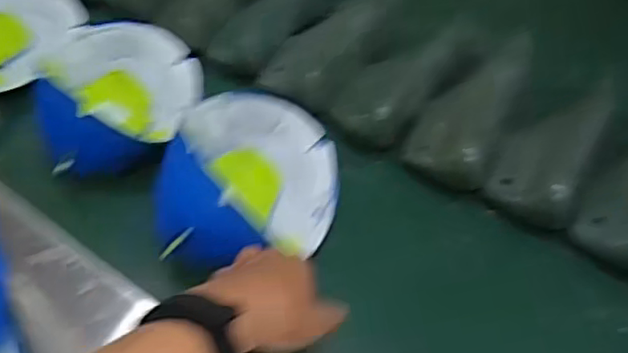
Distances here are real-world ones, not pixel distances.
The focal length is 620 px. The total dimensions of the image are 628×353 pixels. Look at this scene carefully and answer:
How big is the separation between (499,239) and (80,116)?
1.454 ft

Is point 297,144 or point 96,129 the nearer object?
point 96,129

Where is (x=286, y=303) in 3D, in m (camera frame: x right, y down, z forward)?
(-0.018, 0.081, 0.395)

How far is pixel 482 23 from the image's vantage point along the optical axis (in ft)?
2.654

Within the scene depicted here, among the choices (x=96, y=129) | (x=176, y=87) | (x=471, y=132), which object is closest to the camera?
(x=96, y=129)

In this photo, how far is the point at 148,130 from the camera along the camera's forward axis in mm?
648

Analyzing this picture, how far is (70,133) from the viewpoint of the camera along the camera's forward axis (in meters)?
0.595

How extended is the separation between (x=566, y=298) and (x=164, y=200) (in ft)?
1.323

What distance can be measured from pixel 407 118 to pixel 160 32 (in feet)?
1.026

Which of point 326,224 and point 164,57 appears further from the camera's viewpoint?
point 164,57

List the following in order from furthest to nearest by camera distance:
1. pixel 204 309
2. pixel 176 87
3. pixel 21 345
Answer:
pixel 176 87 > pixel 21 345 > pixel 204 309

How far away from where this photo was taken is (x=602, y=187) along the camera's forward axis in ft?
2.139

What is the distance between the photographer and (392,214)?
0.707m

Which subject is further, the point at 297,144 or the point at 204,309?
the point at 297,144

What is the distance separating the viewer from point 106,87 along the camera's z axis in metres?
0.679

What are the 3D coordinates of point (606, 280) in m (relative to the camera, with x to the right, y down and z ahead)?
(0.271, 0.097, 0.615)

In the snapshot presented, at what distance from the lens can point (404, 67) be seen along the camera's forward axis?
691mm

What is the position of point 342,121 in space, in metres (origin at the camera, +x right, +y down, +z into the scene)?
(0.030, -0.059, 0.678)

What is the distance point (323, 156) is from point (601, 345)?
0.324 meters

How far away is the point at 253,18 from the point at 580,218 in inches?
16.66

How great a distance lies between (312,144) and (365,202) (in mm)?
90

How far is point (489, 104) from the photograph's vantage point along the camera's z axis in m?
0.665

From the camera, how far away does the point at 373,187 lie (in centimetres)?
70.0
